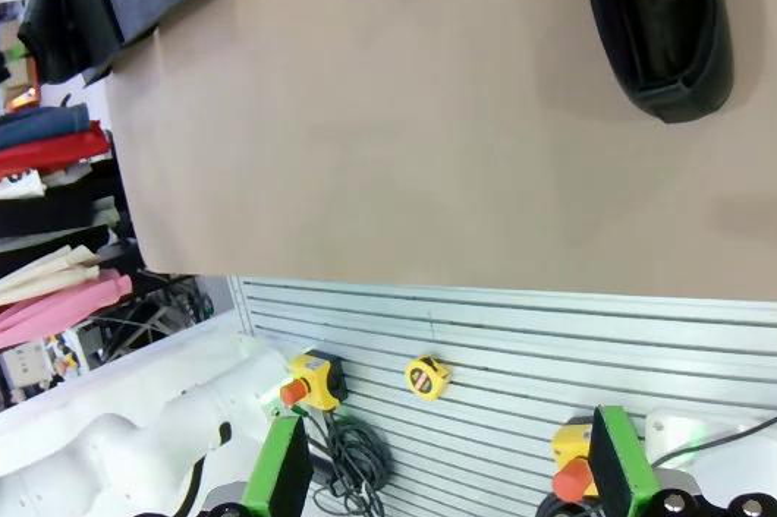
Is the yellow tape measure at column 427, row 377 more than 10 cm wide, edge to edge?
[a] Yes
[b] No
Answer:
b
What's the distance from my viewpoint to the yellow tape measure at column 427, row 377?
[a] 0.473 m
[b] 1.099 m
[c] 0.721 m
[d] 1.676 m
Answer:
c
